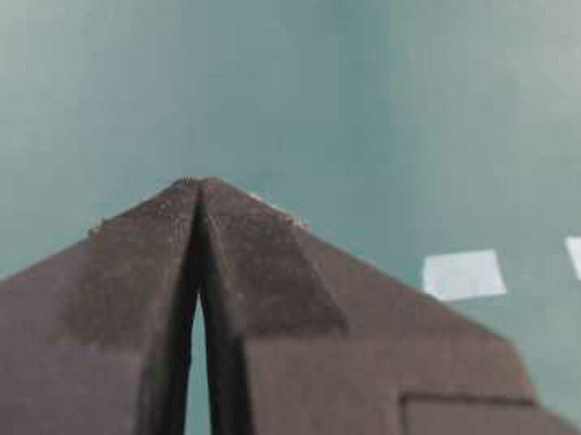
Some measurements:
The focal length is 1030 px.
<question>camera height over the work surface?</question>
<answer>26.4 cm</answer>
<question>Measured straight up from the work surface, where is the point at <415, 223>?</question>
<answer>0.0 cm</answer>
